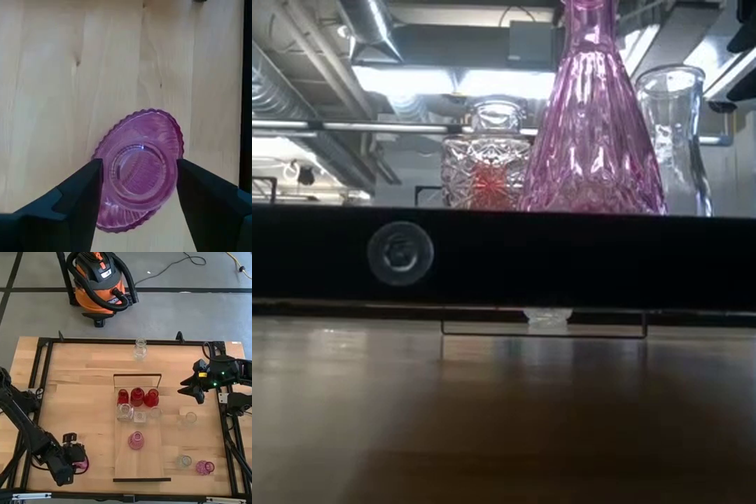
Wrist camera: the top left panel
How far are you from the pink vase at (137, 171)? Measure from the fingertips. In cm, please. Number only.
0.3
